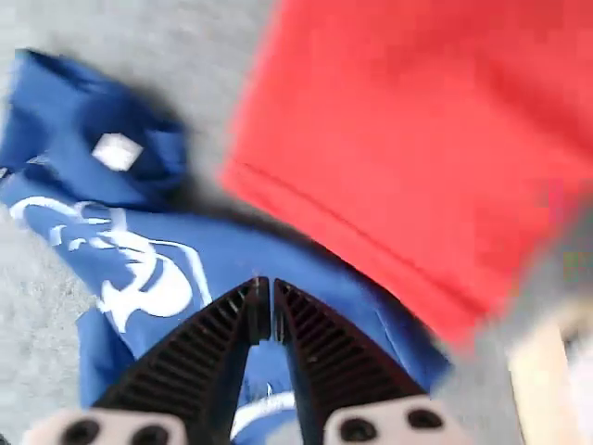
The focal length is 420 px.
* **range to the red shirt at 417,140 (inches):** 7.6
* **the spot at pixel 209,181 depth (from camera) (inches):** 9.9
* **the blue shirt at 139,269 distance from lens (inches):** 9.9
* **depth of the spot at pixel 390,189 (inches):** 8.0
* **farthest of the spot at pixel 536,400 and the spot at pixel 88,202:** spot at pixel 88,202
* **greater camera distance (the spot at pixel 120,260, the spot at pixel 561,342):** spot at pixel 120,260
